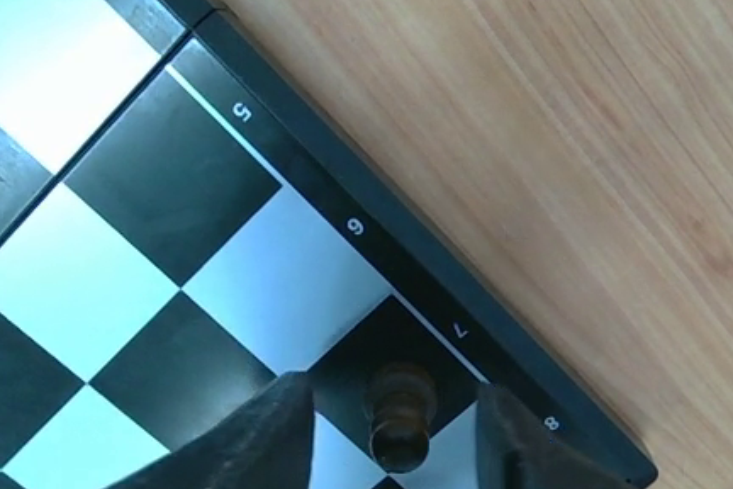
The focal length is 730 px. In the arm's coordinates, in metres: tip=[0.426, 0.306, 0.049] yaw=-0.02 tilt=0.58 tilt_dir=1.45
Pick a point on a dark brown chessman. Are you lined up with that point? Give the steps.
Dark brown chessman: at (399, 404)
Spot straight below the gripper: (390, 372)
Gap right in the image ≈ 0.002 m
Gap up in the image ≈ -0.006 m
Image right, in the arm's axes = (cos(yaw), sin(yaw)) = (cos(-0.02), sin(-0.02)) = (1.000, -0.020)
Image up, in the arm's axes = (-sin(yaw), cos(yaw)) = (0.020, 1.000)
Move = gap right · image right + gap up · image up = 0.002 · (1.000, -0.020) + (-0.006) · (0.020, 1.000) = (0.002, -0.006) m
New position = tip + move = (0.426, 0.306) + (0.002, -0.006) = (0.428, 0.300) m
Distance to move = √(0.002² + (-0.006)²) = 0.006 m
Lined up (within 0.02 m)? 0.006 < 0.02, so yes
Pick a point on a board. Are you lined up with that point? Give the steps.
Board: at (55, 231)
Spot straight below the gripper: (390, 372)
Gap right in the image ≈ -0.068 m
Gap up in the image ≈ 0.032 m
Image right, in the arm's axes = (cos(yaw), sin(yaw)) = (cos(-0.02), sin(-0.02)) = (1.000, -0.020)
Image up, in the arm's axes = (-sin(yaw), cos(yaw)) = (0.020, 1.000)
Move = gap right · image right + gap up · image up = -0.068 · (1.000, -0.020) + 0.032 · (0.020, 1.000) = (-0.067, 0.033) m
New position = tip + move = (0.426, 0.306) + (-0.067, 0.033) = (0.359, 0.339) m
Distance to move = √((-0.067)² + 0.033²) = 0.075 m
Lined up (within 0.02 m)? 0.075 ≥ 0.02, so no
